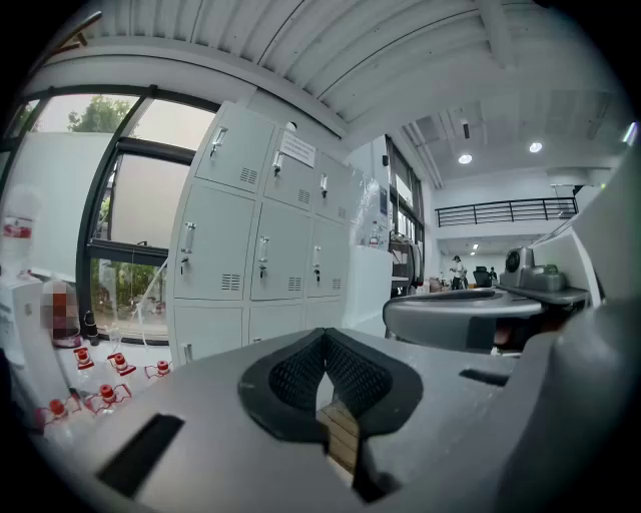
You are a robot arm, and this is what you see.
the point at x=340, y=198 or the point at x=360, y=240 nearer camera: point at x=340, y=198
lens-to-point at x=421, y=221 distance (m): 4.55
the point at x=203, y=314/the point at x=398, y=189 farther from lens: point at x=398, y=189
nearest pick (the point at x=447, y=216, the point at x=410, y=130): point at x=410, y=130
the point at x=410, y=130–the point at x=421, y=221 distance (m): 2.89
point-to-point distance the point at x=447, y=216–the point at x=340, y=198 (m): 6.56
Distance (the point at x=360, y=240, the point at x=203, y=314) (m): 1.02
